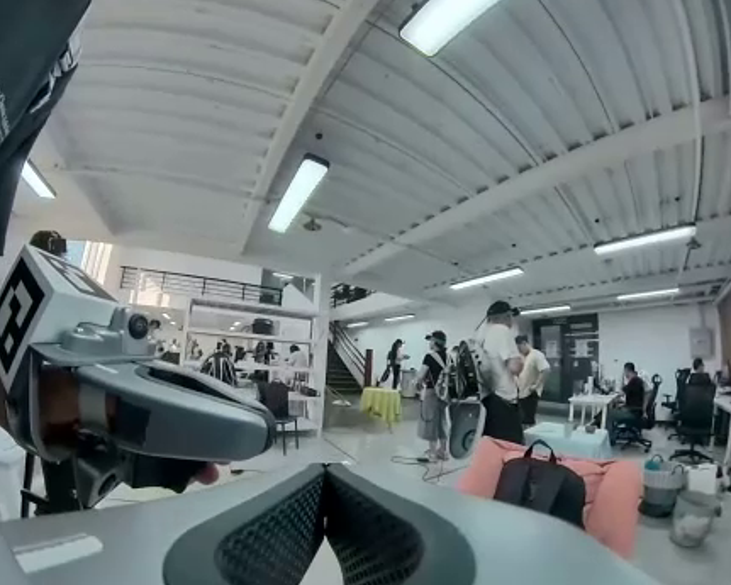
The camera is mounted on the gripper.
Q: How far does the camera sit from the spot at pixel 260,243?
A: Approximately 12.2 feet
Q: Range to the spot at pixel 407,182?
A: Approximately 8.3 feet
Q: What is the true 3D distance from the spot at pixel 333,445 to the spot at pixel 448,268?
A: Approximately 11.3 feet
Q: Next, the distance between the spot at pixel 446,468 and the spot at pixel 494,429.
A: Approximately 4.2 feet
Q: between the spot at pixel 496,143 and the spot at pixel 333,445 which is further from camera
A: The spot at pixel 333,445
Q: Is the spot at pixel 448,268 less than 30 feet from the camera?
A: Yes
